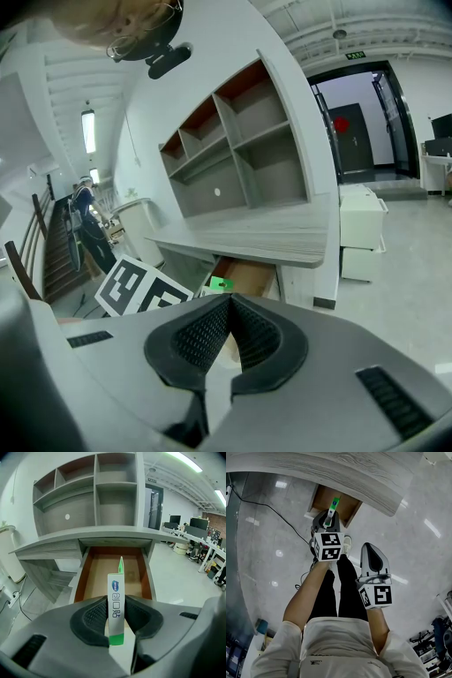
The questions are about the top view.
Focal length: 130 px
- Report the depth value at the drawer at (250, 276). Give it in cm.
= 36.3
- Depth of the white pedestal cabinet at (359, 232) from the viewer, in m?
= 0.579
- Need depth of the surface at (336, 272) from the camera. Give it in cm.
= 54.4
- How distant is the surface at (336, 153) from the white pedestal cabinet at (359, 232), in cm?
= 327.4
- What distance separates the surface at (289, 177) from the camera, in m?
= 0.522
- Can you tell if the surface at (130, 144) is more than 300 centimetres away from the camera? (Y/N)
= N
